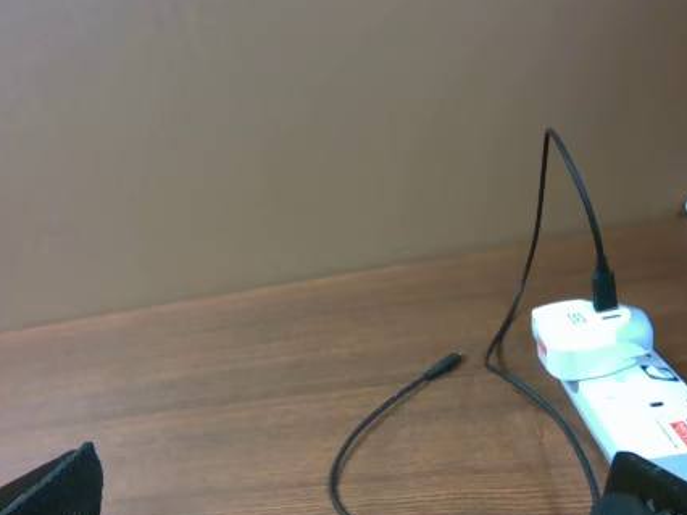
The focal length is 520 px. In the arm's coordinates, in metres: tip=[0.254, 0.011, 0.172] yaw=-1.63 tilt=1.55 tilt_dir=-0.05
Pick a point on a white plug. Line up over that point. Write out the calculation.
White plug: at (592, 343)
Where the gripper would land: below the image
Error right in the image ≈ 0.126 m
Error up in the image ≈ 0.213 m
Image right, in the arm's axes = (cos(yaw), sin(yaw)) = (cos(-1.63), sin(-1.63)) = (-0.059, -0.998)
Image up, in the arm's axes = (-sin(yaw), cos(yaw)) = (0.998, -0.059)
Move = error right × image right + error up × image up = 0.126 × (-0.059, -0.998) + 0.213 × (0.998, -0.059) = (0.205, -0.138) m
Goal = tip + move = (0.254, 0.011) + (0.205, -0.138) = (0.459, -0.127) m
Distance to move = √(0.205² + (-0.138)²) = 0.247 m
Lined up before the move (within 0.02 m)? 0.247 ≥ 0.02, so no
